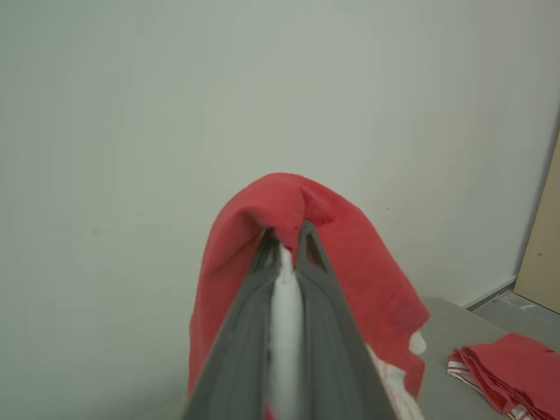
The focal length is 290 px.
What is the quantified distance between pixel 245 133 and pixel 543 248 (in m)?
1.345

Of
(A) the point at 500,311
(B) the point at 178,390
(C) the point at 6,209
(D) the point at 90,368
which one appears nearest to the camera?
(C) the point at 6,209

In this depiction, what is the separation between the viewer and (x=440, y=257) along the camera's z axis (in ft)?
2.904

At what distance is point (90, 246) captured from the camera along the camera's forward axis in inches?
17.69

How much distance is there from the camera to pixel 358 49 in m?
0.580

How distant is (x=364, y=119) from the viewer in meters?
0.630

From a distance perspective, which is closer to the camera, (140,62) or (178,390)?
(140,62)

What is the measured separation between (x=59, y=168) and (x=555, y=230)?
1587 millimetres

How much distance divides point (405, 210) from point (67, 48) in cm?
76.9

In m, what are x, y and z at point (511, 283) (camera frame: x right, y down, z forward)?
(1.051, 0.331, 1.207)

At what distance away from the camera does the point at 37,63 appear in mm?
370

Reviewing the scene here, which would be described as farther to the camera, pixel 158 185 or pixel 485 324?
pixel 485 324

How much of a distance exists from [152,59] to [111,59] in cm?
5.5

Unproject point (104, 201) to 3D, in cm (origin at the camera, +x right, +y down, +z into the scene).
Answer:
(-27.6, -1.3, 44.5)

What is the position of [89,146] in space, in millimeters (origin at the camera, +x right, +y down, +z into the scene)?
(-281, -95, 418)

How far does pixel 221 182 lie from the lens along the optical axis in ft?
1.705

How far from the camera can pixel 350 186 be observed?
656 millimetres

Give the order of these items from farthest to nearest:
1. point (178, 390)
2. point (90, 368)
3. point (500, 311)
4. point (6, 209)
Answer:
point (500, 311) > point (178, 390) > point (90, 368) > point (6, 209)

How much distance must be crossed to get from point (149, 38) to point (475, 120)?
864 mm

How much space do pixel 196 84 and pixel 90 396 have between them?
0.584 m

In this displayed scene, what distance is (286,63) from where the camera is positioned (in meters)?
0.521

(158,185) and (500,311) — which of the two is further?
(500,311)

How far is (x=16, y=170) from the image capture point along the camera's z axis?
1.265 ft
